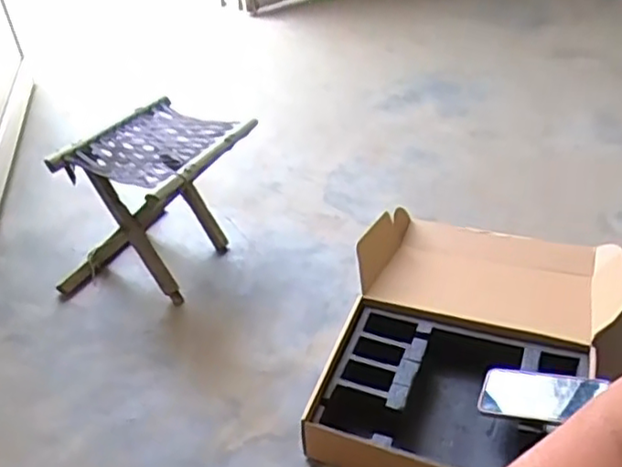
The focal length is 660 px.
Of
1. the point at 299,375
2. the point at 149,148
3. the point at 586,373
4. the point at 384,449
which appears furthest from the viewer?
the point at 149,148

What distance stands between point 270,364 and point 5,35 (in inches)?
56.74

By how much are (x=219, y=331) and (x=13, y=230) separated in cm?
62.2

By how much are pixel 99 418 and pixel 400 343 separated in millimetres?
484

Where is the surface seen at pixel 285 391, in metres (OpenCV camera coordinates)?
(-0.041, 0.255, 1.070)

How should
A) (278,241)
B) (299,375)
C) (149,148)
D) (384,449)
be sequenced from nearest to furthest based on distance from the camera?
(384,449)
(299,375)
(149,148)
(278,241)

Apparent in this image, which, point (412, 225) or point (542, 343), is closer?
point (542, 343)

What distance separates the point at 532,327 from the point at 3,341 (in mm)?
1037

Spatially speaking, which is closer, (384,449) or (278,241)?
(384,449)

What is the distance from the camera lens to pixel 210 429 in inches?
39.46

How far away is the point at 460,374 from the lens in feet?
3.42

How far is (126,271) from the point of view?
1354 mm

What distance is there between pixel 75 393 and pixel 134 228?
12.56 inches

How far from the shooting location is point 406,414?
3.079ft

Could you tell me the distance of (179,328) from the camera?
1.20 metres

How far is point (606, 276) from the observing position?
1166 millimetres

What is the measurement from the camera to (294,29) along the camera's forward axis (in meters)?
2.52

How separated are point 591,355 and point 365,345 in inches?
13.26

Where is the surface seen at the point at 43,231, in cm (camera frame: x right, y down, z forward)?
(-59.1, -0.5, 146.1)

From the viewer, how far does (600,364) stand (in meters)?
0.99

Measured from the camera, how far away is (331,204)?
147.2cm

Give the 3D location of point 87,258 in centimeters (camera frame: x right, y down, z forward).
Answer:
(-46.0, 5.2, 136.3)

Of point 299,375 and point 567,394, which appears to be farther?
point 299,375
